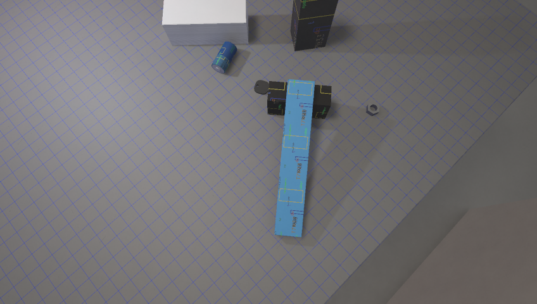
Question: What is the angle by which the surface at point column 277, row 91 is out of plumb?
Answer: 90°

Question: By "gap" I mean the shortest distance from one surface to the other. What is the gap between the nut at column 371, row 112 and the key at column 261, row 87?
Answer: 153 millimetres

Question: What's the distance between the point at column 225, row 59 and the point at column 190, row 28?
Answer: 76 millimetres

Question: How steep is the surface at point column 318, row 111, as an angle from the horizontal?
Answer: 90°

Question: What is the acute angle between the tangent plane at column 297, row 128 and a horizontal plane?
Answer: 16°

